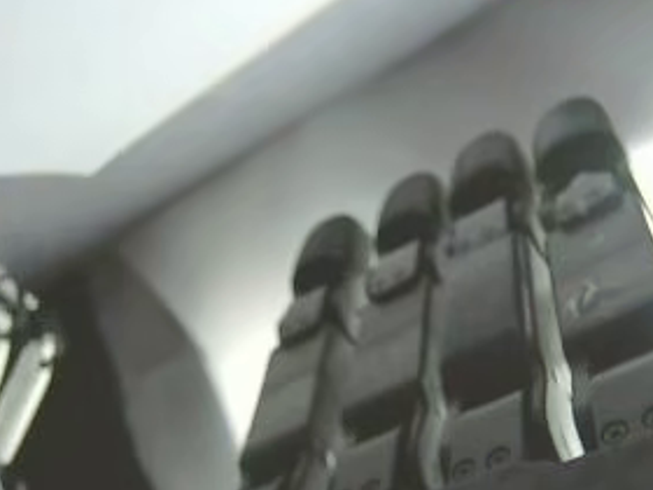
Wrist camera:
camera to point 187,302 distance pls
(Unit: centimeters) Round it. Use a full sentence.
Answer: Point 187,302 appears at a camera distance of 54 cm.
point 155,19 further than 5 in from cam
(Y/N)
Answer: Y.
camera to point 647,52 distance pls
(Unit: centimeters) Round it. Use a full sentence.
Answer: Point 647,52 sits 41 cm from the camera.
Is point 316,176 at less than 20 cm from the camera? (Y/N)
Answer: N.
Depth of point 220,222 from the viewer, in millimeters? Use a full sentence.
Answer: The camera sees point 220,222 at a depth of 514 mm.
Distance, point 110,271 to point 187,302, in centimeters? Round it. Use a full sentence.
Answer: The segment joining point 110,271 and point 187,302 has a length of 11 cm.
